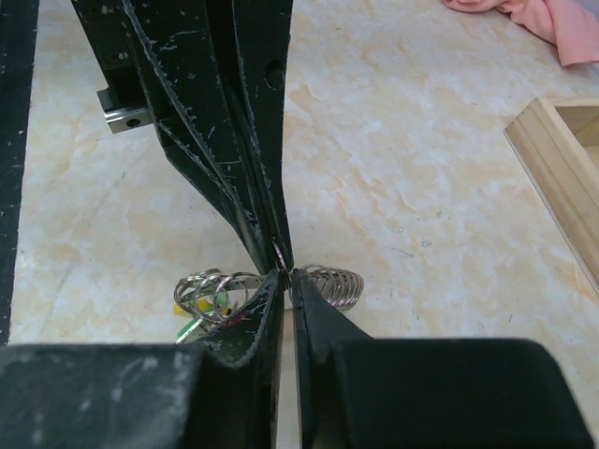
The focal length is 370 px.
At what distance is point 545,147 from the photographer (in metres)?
0.37

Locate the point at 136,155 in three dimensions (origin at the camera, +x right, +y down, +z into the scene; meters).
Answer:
(-0.135, -0.059, 0.301)

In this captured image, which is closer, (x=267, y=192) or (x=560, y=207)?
(x=267, y=192)

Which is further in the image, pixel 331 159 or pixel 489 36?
pixel 489 36

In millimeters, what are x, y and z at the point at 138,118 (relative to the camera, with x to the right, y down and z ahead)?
(-71, -48, 161)

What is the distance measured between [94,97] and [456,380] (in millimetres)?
370

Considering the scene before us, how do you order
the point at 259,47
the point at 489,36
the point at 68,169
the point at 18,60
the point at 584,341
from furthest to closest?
the point at 489,36
the point at 18,60
the point at 584,341
the point at 68,169
the point at 259,47

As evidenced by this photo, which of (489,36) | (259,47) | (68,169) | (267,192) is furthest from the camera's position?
(489,36)

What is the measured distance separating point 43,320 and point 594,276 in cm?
44.8

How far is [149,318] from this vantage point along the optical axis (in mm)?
244

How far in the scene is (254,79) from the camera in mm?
118

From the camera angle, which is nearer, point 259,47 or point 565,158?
point 259,47

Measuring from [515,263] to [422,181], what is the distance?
112mm

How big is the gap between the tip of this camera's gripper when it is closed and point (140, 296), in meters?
0.15

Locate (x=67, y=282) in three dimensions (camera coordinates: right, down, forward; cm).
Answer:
(-15.6, 3.7, 24.4)

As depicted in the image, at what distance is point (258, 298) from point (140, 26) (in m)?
0.08

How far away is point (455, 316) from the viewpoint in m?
0.29

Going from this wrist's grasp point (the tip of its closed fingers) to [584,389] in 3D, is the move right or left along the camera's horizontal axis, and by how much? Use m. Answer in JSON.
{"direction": "right", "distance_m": 0.029}

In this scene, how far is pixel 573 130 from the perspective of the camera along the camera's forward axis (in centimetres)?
40.7

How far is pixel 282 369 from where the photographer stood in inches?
9.72

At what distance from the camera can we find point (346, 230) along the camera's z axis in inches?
12.17

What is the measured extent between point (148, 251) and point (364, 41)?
1.159 feet

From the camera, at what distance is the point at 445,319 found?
29.0cm

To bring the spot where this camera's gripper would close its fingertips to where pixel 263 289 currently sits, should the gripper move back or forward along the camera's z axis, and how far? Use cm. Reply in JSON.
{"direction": "back", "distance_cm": 2.7}

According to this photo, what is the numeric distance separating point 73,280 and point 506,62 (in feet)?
1.82

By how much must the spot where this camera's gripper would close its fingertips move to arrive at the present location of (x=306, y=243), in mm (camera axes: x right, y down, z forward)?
(9, -7, 147)

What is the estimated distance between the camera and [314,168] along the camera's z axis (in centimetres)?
33.3
